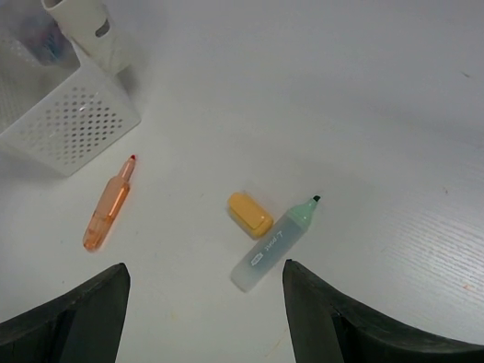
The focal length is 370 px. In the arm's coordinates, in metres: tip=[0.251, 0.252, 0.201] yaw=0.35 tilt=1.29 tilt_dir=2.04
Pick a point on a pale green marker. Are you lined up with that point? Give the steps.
Pale green marker: at (293, 225)
Spot straight below the gripper: (295, 322)
Offset right in the image ≈ 0.009 m
Offset up in the image ≈ 0.080 m
Image right, in the arm's axes = (cos(yaw), sin(yaw)) = (cos(0.35), sin(0.35)) = (0.939, 0.343)
Image up, in the arm's axes = (-sin(yaw), cos(yaw)) = (-0.343, 0.939)
Move = offset right × image right + offset up × image up = 0.009 × (0.939, 0.343) + 0.080 × (-0.343, 0.939) = (-0.019, 0.078) m
Target = tip + move = (0.251, 0.252) + (-0.019, 0.078) = (0.232, 0.330) m
Length of the move = √((-0.019)² + 0.078²) = 0.080 m
Lined up (within 0.02 m)? 0.080 ≥ 0.02, so no
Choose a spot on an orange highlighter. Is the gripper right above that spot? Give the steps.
Orange highlighter: at (117, 189)
Spot straight below the gripper: (295, 322)
Offset right in the image ≈ -0.180 m
Offset up in the image ≈ 0.152 m
Image right, in the arm's axes = (cos(yaw), sin(yaw)) = (cos(0.35), sin(0.35)) = (0.939, 0.343)
Image up, in the arm's axes = (-sin(yaw), cos(yaw)) = (-0.343, 0.939)
Move = offset right × image right + offset up × image up = -0.180 × (0.939, 0.343) + 0.152 × (-0.343, 0.939) = (-0.221, 0.081) m
Target = tip + move = (0.251, 0.252) + (-0.221, 0.081) = (0.030, 0.333) m
Length of the move = √((-0.221)² + 0.081²) = 0.235 m
Lined up (within 0.02 m)? 0.235 ≥ 0.02, so no
